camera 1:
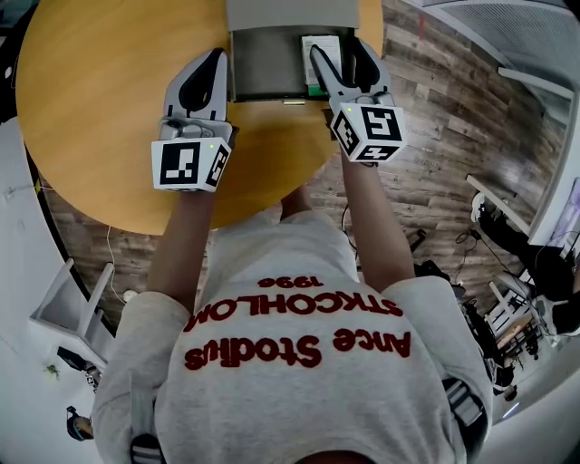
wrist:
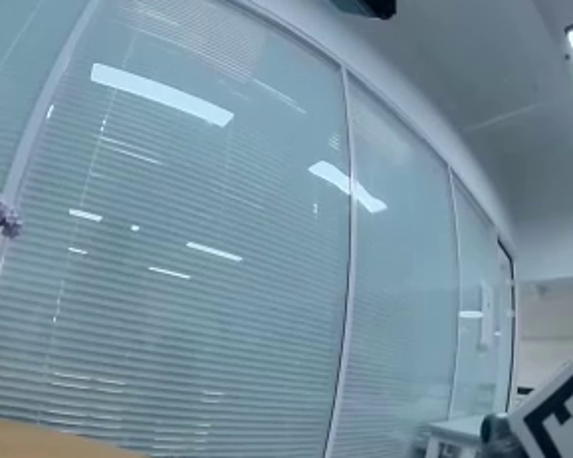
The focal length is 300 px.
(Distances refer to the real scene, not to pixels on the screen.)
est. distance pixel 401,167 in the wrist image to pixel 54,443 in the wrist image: 177.9 centimeters.
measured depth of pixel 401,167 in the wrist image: 164.6 centimeters.
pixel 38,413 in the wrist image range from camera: 40.2 centimeters.
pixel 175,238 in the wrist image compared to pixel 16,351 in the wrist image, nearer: Pixel 16,351 in the wrist image.
